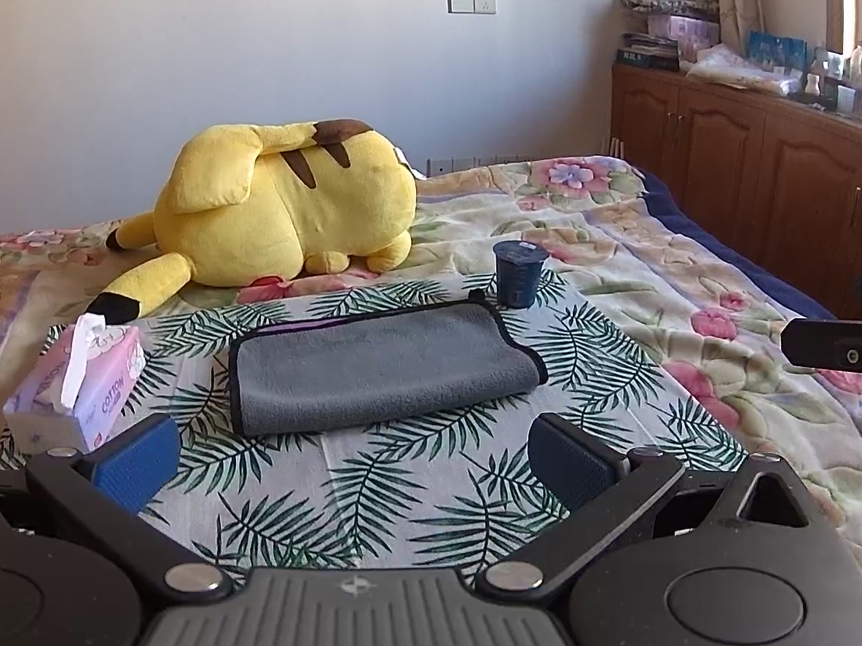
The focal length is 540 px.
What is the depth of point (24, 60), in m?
1.411
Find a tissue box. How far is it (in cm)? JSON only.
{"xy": [38, 420], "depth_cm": 40.4}
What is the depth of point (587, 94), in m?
1.798
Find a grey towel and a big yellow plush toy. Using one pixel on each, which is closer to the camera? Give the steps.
Grey towel: pixel (371, 368), depth ~ 52.4 cm
Big yellow plush toy: pixel (249, 204), depth ~ 71.8 cm
Compare the depths: 52.4 < 71.8
Answer: grey towel
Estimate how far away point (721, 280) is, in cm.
70.7
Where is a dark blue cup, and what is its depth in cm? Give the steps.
Location: (516, 259)
Edge pixels: (520, 240), (520, 307)
Apparent size = 307 - 240 = 67 px
True size ~ 8.2 cm
Distance from the camera = focal length * true size / apparent size = 540 * 8.2 / 67 = 66.1 cm
